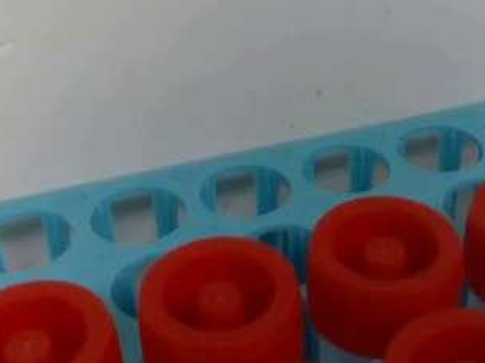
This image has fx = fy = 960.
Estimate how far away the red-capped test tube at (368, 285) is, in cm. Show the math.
True size ≈ 3.6 cm
Opposite edges: (317, 346), (433, 210)
Apparent size = √((433 - 317)² + (346 - 210)²) = 179 px
Distance = focal length · true size / apparent size = 960 · 3.6 / 179 = 19.3 cm
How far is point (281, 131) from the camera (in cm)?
35.1
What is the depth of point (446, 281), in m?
0.176
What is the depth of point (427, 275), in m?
0.177
